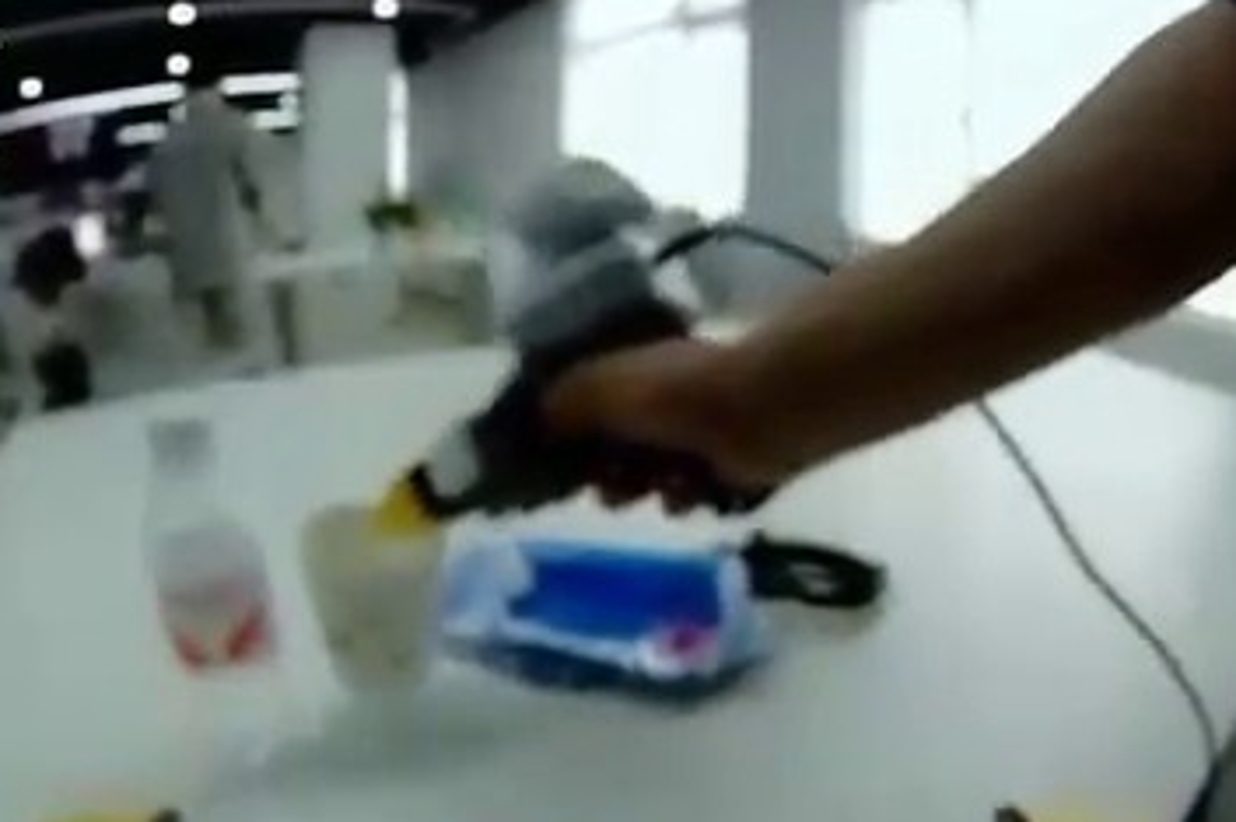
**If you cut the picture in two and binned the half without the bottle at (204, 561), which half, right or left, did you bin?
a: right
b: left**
a: right

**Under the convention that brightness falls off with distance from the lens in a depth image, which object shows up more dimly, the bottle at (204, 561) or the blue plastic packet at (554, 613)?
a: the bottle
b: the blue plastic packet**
b: the blue plastic packet

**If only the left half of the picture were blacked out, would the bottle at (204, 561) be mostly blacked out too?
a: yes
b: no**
a: yes

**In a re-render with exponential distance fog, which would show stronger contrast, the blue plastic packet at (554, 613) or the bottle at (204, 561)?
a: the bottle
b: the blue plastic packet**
a: the bottle

